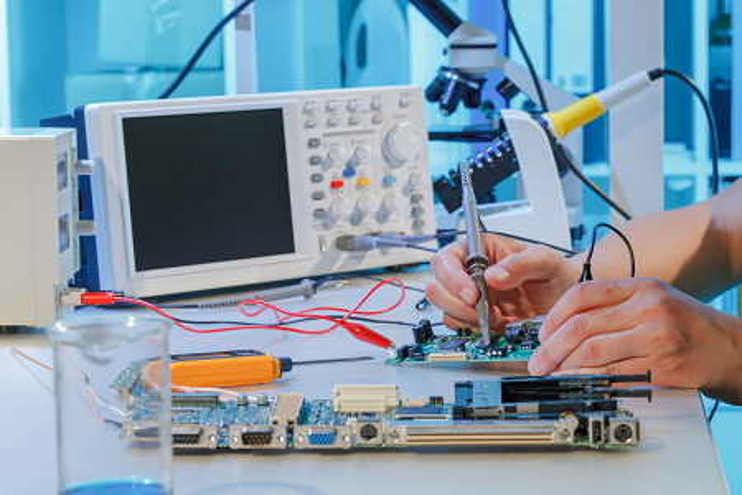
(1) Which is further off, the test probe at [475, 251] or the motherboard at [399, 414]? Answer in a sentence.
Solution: Given the test probe at [475, 251] and the motherboard at [399, 414], the farther one from the lens is the test probe.
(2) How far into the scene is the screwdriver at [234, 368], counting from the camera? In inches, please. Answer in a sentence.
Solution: The distance between the lens and the screwdriver at [234, 368] is 25.9 inches.
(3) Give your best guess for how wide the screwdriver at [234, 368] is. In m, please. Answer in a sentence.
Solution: From the image, the width of the screwdriver at [234, 368] is estimated at 0.020 metres.
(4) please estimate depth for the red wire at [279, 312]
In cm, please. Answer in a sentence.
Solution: The red wire at [279, 312] has a depth from the camera of 86.1 centimetres.
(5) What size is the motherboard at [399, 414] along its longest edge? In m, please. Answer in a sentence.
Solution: Tip to tip, the motherboard at [399, 414] measures about 0.263 metres.
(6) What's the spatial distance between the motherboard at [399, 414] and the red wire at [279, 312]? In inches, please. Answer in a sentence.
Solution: In the real scene, the motherboard at [399, 414] and the red wire at [279, 312] are separated by 12.0 inches, point to point.
